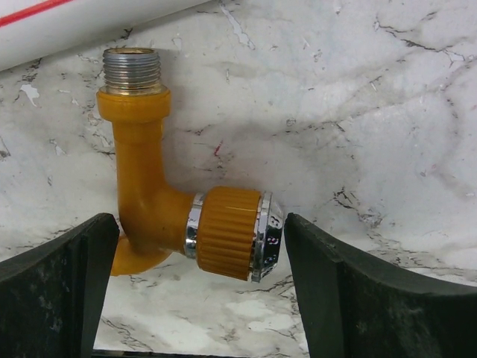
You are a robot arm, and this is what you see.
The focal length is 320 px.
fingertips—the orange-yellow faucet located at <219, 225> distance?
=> 2.5 centimetres
